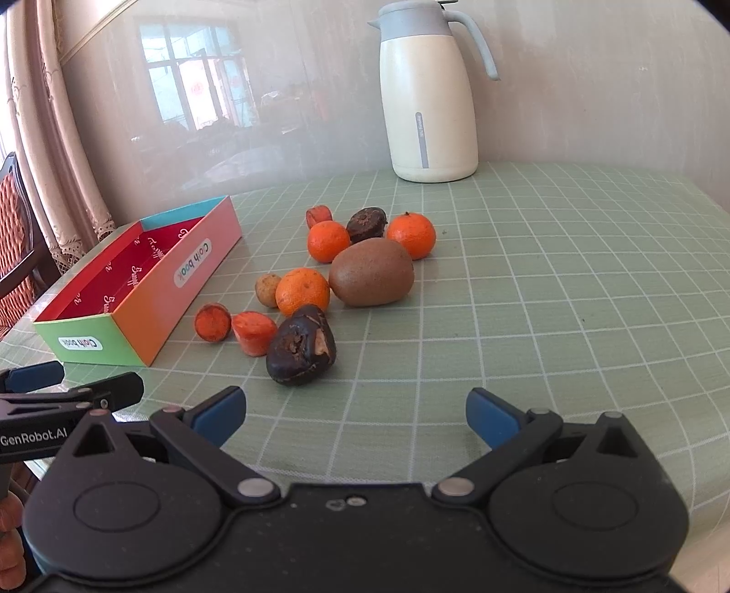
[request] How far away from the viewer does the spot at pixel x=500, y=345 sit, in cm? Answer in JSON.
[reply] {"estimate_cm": 19}
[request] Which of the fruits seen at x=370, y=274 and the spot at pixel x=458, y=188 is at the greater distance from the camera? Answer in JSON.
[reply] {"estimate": "spot at pixel x=458, y=188"}
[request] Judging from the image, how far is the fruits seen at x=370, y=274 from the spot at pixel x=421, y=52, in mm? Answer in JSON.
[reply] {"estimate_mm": 321}
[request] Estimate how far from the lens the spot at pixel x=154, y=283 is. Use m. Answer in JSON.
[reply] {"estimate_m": 0.25}
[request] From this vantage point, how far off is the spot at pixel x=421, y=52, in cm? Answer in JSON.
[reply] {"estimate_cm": 32}
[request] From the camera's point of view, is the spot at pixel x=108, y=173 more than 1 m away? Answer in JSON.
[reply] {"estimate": false}
